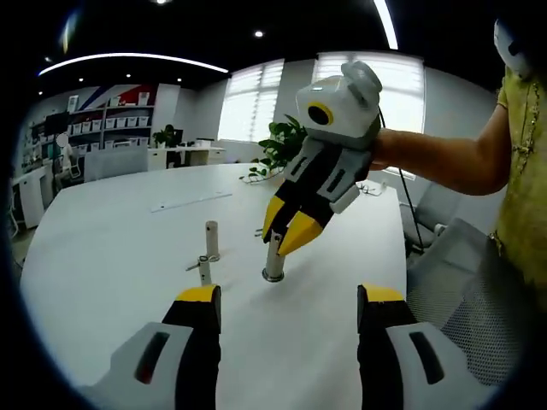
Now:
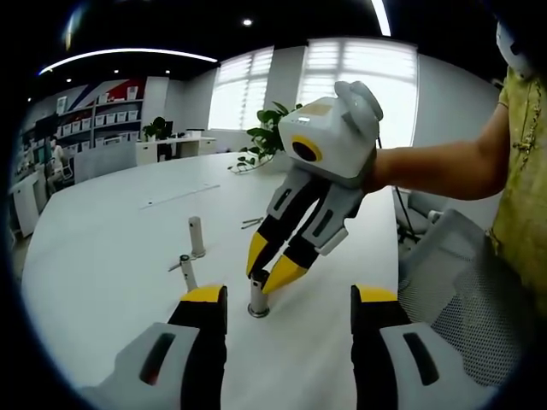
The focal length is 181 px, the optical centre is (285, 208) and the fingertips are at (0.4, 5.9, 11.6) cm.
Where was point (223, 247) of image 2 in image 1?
[238, 253]
